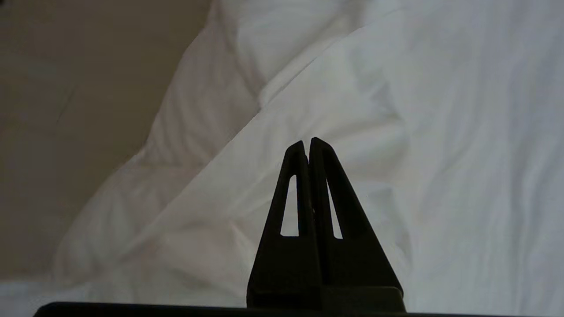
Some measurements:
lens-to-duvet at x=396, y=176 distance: 31.6 cm
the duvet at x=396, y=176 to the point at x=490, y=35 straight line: 30.2 cm
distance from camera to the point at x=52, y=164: 73.4 cm
